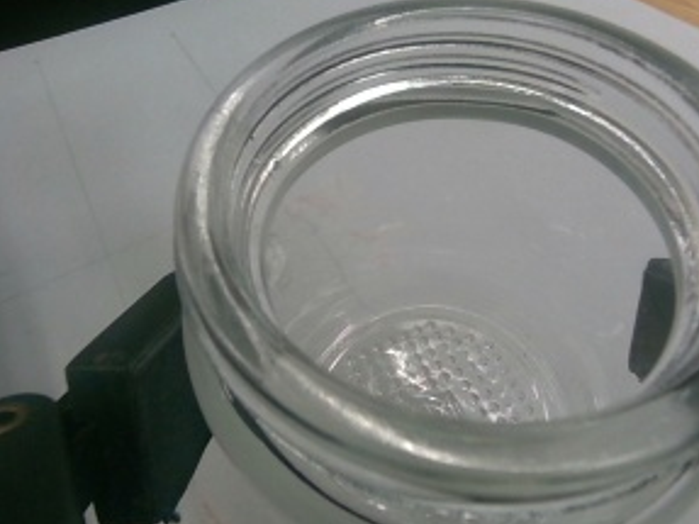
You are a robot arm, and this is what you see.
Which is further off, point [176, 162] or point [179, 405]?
point [176, 162]
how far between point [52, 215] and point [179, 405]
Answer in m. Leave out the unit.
0.259
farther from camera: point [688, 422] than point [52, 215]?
nope
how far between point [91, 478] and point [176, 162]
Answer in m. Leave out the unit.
0.264
